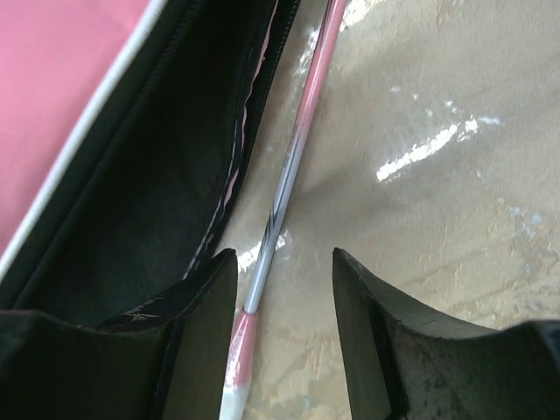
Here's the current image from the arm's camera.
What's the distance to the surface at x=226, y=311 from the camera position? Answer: 0.120m
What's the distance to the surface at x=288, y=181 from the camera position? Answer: 0.168m
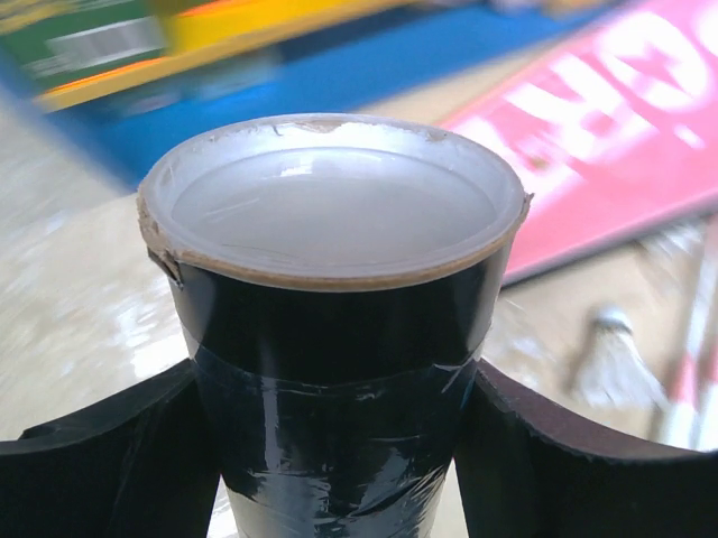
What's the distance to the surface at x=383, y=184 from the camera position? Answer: 0.110m
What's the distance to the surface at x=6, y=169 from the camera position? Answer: 0.346m
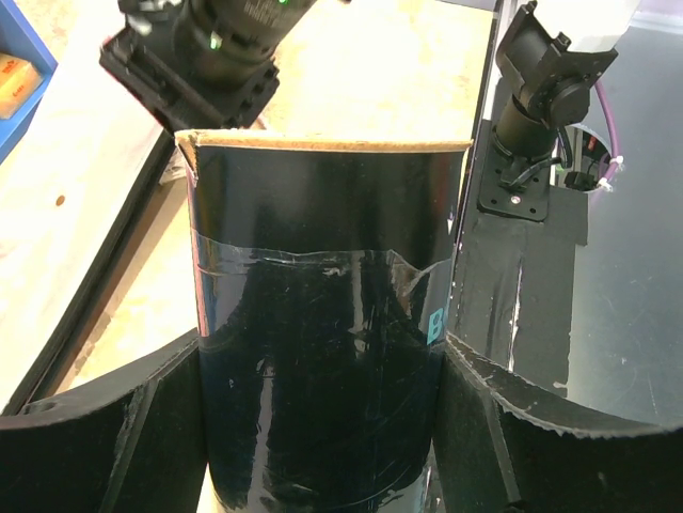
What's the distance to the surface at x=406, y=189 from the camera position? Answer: 0.082m
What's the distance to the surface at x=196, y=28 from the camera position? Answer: 0.247m
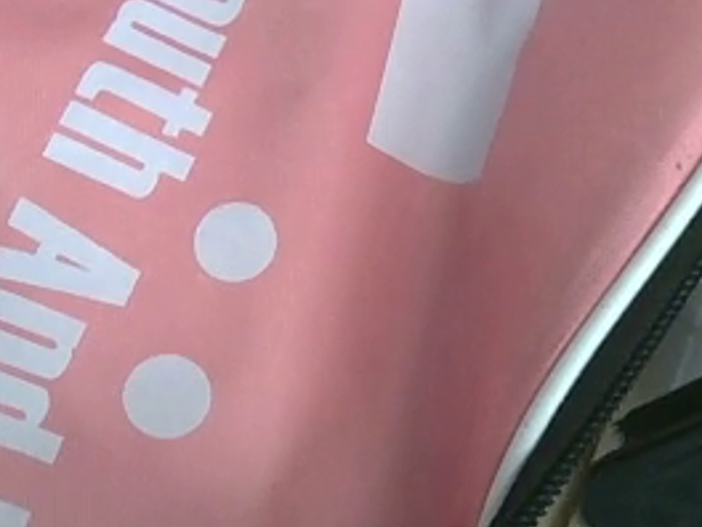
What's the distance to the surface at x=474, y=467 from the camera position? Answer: 0.138m
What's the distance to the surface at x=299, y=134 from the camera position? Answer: 0.187m
